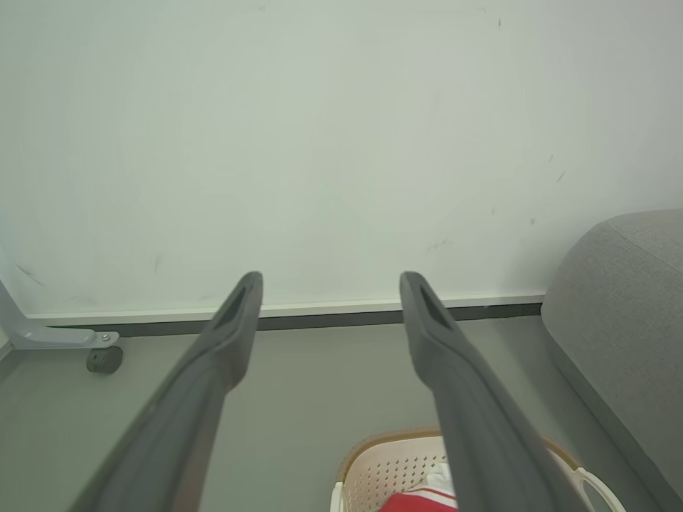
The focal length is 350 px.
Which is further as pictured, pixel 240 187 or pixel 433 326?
pixel 240 187

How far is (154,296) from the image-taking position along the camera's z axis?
70.5cm

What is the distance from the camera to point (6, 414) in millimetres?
570

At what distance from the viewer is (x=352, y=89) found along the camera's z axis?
55.7 centimetres

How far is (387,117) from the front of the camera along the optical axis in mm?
583

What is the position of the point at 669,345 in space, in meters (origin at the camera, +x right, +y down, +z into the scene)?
(0.414, 0.113, 0.423)

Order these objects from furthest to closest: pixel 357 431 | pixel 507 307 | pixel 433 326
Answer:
pixel 507 307 → pixel 357 431 → pixel 433 326

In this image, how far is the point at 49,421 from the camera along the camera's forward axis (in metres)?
0.565

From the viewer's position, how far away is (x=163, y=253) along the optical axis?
65.9 cm

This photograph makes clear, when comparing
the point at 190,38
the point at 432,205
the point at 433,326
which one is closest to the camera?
the point at 433,326

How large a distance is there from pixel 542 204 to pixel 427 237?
0.232 metres

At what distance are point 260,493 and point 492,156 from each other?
68.2 centimetres

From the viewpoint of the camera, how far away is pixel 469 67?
0.558m

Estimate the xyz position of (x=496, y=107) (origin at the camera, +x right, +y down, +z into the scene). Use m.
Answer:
(0.262, -0.251, 0.591)

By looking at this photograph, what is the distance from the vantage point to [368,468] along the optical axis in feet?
1.400

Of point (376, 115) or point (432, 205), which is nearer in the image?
point (376, 115)

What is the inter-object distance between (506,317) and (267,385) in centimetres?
57.0

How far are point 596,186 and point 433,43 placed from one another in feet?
1.409

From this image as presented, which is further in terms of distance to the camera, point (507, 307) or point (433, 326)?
point (507, 307)

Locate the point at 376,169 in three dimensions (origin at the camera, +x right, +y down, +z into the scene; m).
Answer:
(0.064, -0.154, 0.624)

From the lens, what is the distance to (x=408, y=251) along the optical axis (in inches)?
28.05

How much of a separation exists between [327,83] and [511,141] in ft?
1.110

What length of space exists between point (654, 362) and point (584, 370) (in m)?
0.120
